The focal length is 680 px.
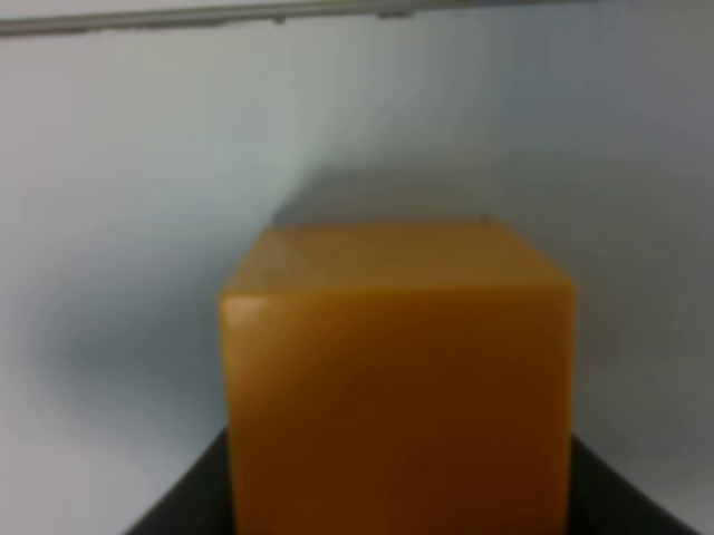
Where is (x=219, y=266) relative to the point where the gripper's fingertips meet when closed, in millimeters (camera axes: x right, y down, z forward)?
(-29, -30, 10)

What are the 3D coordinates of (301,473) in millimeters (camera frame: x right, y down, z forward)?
(-8, 28, 94)

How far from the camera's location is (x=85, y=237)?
13.0cm

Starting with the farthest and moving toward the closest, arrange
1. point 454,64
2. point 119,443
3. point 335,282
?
point 119,443
point 454,64
point 335,282

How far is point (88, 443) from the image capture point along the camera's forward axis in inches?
5.61

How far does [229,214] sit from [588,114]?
6.6cm

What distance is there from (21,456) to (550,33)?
0.436 ft

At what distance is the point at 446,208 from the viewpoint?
0.407 feet

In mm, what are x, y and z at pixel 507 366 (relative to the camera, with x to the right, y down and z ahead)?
(19, 13, 90)

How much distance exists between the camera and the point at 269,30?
117 mm

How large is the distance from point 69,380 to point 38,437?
0.051 ft

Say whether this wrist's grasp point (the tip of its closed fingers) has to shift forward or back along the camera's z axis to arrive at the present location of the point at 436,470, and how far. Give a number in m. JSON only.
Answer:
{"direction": "back", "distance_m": 0.026}

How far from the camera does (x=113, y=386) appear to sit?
0.454ft

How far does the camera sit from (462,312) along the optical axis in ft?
0.288

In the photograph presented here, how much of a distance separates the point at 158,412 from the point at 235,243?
40 millimetres

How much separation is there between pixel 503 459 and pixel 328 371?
0.027 m

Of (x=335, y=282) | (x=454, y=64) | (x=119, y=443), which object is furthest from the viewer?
(x=119, y=443)

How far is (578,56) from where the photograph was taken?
4.53 inches

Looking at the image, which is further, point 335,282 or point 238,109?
point 238,109

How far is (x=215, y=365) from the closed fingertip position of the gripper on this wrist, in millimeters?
36

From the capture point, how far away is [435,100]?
119 millimetres

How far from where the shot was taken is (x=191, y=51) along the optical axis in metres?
0.119

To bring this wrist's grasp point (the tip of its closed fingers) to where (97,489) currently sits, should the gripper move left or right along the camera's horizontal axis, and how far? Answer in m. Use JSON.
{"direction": "left", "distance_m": 0.037}

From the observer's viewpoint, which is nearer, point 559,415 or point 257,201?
point 559,415

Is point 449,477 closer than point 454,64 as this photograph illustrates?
Yes

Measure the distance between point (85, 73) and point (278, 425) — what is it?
0.072m

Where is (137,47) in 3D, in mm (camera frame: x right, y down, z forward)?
(-38, -38, 119)
